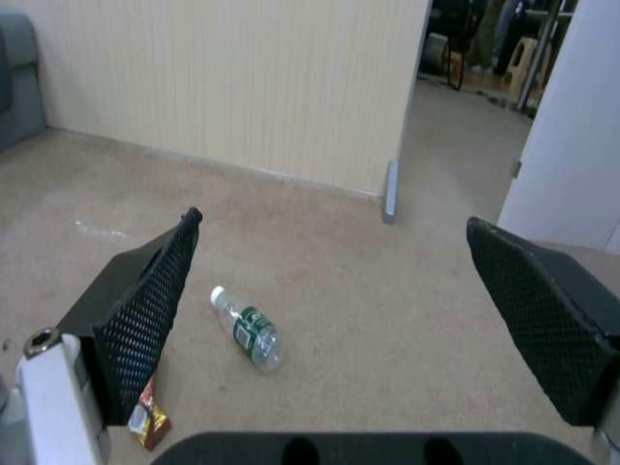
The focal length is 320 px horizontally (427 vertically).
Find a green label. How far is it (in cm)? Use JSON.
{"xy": [252, 321], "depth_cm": 56.0}
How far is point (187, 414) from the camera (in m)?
0.492
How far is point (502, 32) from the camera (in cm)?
395.2
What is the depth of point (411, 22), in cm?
93.2
